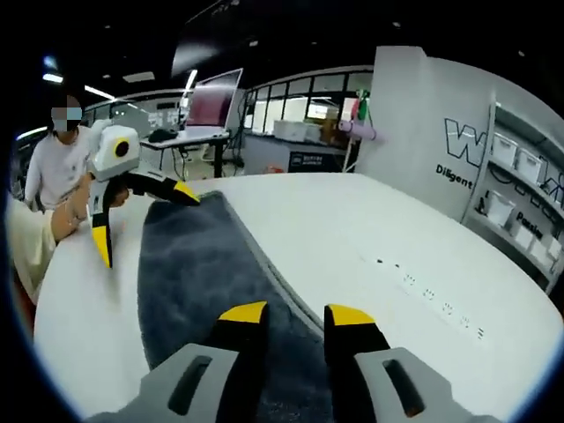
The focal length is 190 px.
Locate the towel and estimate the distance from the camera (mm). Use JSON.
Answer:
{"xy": [194, 264], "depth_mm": 197}

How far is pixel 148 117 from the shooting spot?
154.94 inches

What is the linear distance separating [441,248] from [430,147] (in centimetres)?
215.0

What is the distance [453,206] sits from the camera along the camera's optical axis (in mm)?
1644

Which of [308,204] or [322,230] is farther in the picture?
[308,204]

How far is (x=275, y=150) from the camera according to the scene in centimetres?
218.1

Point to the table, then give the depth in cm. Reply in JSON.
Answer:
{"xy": [370, 229], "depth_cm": 37.6}

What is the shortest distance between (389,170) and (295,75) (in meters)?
3.858

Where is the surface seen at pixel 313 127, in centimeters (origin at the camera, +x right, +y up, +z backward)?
(27.7, 124.7, -228.3)

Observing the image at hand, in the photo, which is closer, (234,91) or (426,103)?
(234,91)

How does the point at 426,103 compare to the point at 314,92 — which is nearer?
the point at 426,103

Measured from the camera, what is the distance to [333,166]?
2.491 meters

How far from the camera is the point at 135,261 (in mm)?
188

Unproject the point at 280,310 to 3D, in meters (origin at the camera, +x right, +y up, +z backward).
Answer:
(-0.012, -0.088, -0.167)

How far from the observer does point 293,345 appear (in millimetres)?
135

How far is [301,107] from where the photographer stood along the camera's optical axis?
409.4 cm

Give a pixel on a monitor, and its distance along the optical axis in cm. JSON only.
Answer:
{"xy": [211, 97], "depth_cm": 55.2}

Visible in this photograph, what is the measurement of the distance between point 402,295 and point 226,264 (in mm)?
237

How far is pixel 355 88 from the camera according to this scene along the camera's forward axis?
2.823 m

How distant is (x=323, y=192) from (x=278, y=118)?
523.5 centimetres
